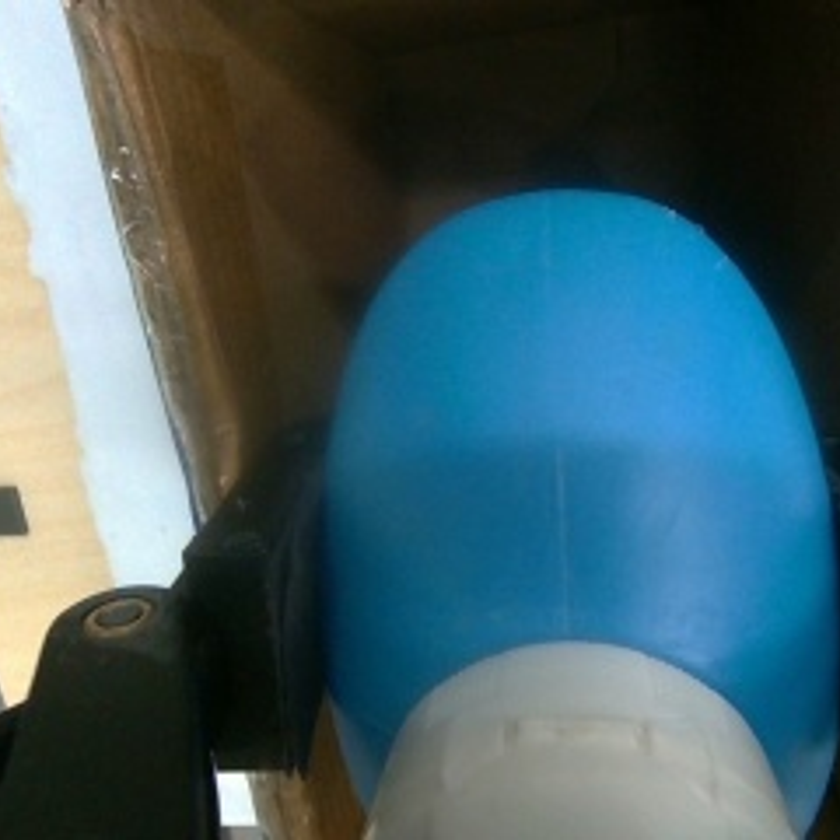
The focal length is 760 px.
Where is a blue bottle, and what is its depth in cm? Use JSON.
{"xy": [575, 484], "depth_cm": 7.1}
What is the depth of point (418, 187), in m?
0.23
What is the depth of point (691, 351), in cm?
7.8
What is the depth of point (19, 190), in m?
0.25
